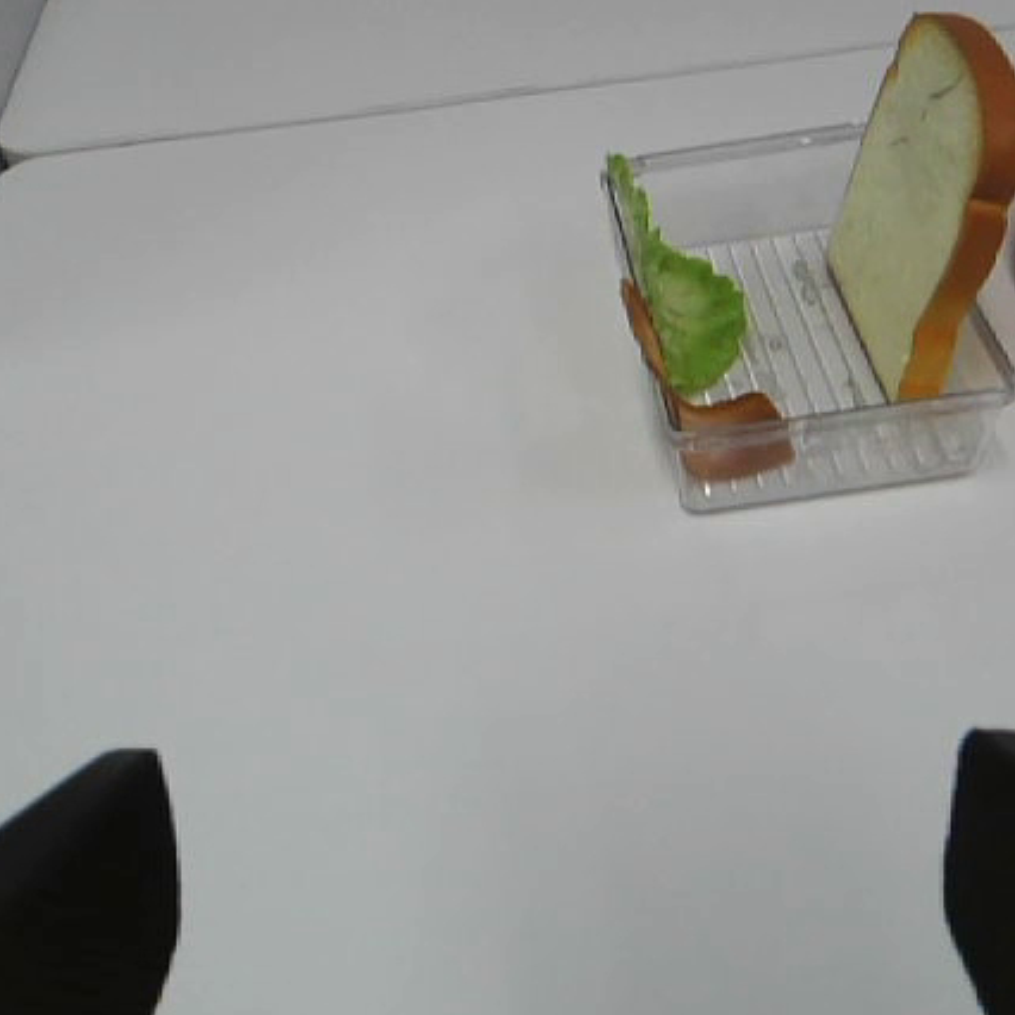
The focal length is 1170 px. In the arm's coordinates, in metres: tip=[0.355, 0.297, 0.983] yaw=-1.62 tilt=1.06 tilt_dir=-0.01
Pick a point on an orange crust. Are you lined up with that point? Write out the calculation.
Orange crust: at (1004, 125)
Where the gripper would land if lowered vertically: below the picture
Gap right in the picture ≈ 0.152 m
Gap up in the picture ≈ 0.316 m
Picture right, in the arm's axes = (cos(yaw), sin(yaw)) = (cos(-1.62), sin(-1.62)) = (-0.049, -0.999)
Picture up, in the arm's axes = (-sin(yaw), cos(yaw)) = (0.999, -0.049)
Move = gap right × picture right + gap up × picture up = 0.152 × (-0.049, -0.999) + 0.316 × (0.999, -0.049) = (0.308, -0.167) m
Goal = tip + move = (0.355, 0.297) + (0.308, -0.167) = (0.663, 0.130) m
Distance to move = √(0.308² + (-0.167)²) = 0.350 m
Lined up (within 0.02 m)? 0.350 ≥ 0.02, so no
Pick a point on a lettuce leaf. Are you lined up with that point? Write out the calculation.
Lettuce leaf: at (696, 308)
Where the gripper would land if lowered vertically: below the picture
Gap right in the picture ≈ 0.050 m
Gap up in the picture ≈ 0.328 m
Picture right, in the arm's axes = (cos(yaw), sin(yaw)) = (cos(-1.62), sin(-1.62)) = (-0.049, -0.999)
Picture up, in the arm's axes = (-sin(yaw), cos(yaw)) = (0.999, -0.049)
Move = gap right × picture right + gap up × picture up = 0.050 × (-0.049, -0.999) + 0.328 × (0.999, -0.049) = (0.325, -0.066) m
Goal = tip + move = (0.355, 0.297) + (0.325, -0.066) = (0.680, 0.231) m
Distance to move = √(0.325² + (-0.066)²) = 0.332 m
Lined up (within 0.02 m)? 0.332 ≥ 0.02, so no
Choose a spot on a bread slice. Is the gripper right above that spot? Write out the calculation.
Bread slice: at (920, 229)
Where the gripper would land if lowered vertically: below the picture
Gap right in the picture ≈ 0.136 m
Gap up in the picture ≈ 0.329 m
Picture right, in the arm's axes = (cos(yaw), sin(yaw)) = (cos(-1.62), sin(-1.62)) = (-0.049, -0.999)
Picture up, in the arm's axes = (-sin(yaw), cos(yaw)) = (0.999, -0.049)
Move = gap right × picture right + gap up × picture up = 0.136 × (-0.049, -0.999) + 0.329 × (0.999, -0.049) = (0.322, -0.152) m
Goal = tip + move = (0.355, 0.297) + (0.322, -0.152) = (0.677, 0.145) m
Distance to move = √(0.322² + (-0.152)²) = 0.356 m
Lined up (within 0.02 m)? 0.356 ≥ 0.02, so no
